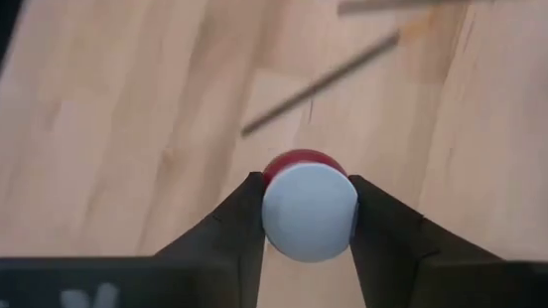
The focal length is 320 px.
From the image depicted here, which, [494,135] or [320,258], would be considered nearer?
[320,258]

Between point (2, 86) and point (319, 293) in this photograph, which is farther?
point (2, 86)

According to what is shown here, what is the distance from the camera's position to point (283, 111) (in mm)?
232

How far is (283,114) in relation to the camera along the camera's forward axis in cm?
23.1

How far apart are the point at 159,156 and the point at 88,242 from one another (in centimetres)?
8.2

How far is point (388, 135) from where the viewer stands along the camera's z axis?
22.2 centimetres

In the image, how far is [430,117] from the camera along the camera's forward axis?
0.723ft

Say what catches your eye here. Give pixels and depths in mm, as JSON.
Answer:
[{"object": "red bottle", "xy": [308, 210], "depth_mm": 84}]

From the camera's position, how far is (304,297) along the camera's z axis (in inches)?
8.54

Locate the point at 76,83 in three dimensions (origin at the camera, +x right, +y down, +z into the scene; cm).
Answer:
(-15.3, -5.4, 25.1)

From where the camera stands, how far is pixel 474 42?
0.729 ft

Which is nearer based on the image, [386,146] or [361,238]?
[361,238]

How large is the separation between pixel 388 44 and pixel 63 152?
25.6cm

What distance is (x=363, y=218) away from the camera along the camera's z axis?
3.30 inches

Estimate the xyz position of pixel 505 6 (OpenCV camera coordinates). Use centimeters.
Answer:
(16.5, -10.5, 22.3)

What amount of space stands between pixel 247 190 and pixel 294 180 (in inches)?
0.56

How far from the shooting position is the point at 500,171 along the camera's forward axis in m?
0.21

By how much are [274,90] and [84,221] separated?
0.17 meters
